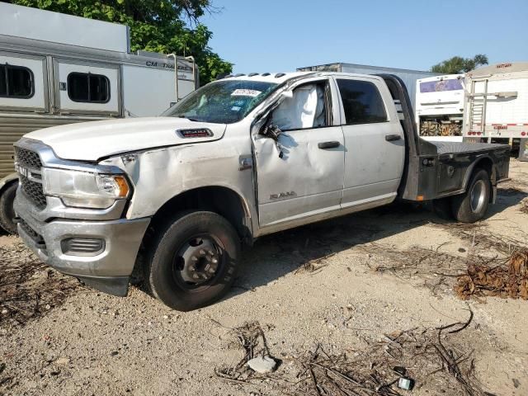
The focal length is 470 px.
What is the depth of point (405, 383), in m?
2.98
